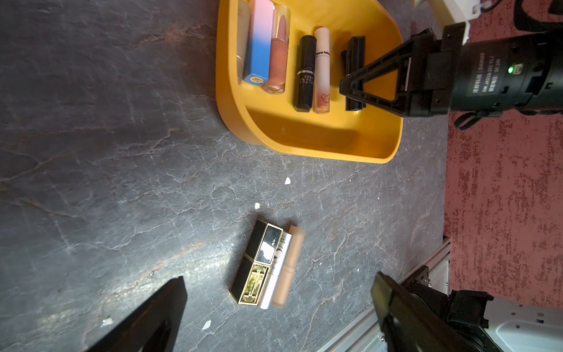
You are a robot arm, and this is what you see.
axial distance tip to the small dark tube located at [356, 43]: 24.2 cm.
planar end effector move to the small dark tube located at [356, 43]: Right: 10.2 cm; up: 11.5 cm.
